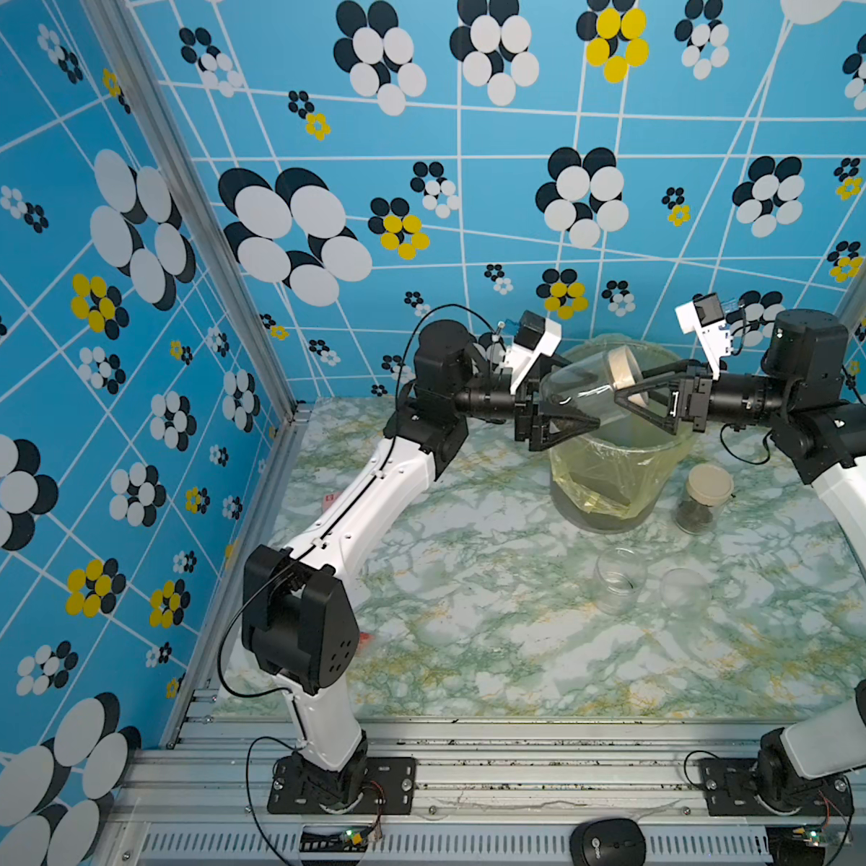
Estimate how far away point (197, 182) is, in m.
0.867
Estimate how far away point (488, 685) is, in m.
0.845
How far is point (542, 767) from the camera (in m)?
0.784
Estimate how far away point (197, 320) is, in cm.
92.6
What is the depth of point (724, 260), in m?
0.993
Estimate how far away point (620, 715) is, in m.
0.820
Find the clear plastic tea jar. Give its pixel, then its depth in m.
(620, 571), 0.961 m
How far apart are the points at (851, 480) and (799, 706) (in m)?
0.521
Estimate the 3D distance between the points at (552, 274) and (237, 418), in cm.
68.7
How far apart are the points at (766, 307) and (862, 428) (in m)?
0.655
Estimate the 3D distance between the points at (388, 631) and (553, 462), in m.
0.399
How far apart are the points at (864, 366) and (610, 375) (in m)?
0.724
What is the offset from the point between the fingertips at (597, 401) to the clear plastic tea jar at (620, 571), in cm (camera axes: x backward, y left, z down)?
-30.4, -9.2, 27.8
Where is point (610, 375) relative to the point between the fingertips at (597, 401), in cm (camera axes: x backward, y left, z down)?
5.3, -0.7, -2.4
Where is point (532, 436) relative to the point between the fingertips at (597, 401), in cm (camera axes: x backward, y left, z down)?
3.5, 8.2, 4.5
